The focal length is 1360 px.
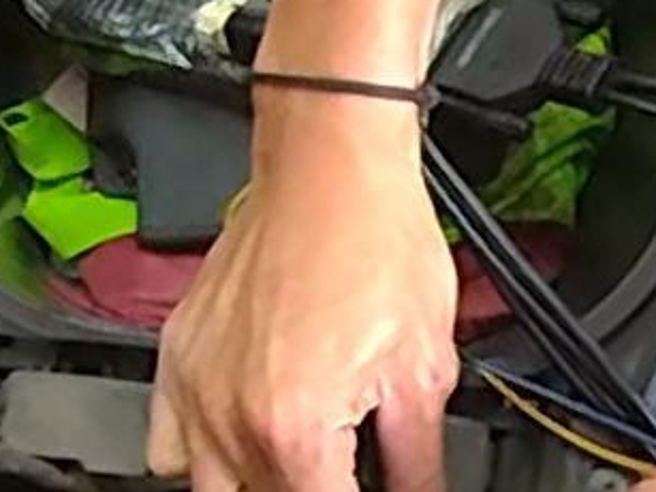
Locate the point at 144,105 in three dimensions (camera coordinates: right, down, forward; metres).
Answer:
(-0.075, -0.057, 0.553)

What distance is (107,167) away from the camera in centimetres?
56.4

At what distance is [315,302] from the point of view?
374mm

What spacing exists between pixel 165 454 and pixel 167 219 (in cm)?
14.5

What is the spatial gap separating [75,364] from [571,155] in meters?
0.21

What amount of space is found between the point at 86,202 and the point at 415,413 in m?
0.23

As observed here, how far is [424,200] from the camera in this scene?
1.298 ft

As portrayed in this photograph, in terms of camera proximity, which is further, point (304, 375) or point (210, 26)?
point (210, 26)

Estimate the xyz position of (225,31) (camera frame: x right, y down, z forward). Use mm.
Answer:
(-36, -75, 472)

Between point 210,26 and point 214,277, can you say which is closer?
point 214,277

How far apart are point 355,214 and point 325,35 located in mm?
50

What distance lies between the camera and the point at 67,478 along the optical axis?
0.43 m

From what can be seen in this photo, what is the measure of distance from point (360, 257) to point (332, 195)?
19mm

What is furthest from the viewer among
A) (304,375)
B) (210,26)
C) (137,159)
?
(137,159)

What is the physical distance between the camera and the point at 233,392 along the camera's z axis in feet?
1.24

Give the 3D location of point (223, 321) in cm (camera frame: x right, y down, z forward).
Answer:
(-3.0, 2.2, 38.9)

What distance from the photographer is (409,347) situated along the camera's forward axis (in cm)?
38.9

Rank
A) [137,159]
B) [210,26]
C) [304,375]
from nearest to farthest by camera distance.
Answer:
1. [304,375]
2. [210,26]
3. [137,159]

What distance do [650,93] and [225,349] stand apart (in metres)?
0.16

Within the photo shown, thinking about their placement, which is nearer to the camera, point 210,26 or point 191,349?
point 191,349

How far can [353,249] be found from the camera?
1.240ft

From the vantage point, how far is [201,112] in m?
0.55

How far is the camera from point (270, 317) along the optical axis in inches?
14.66
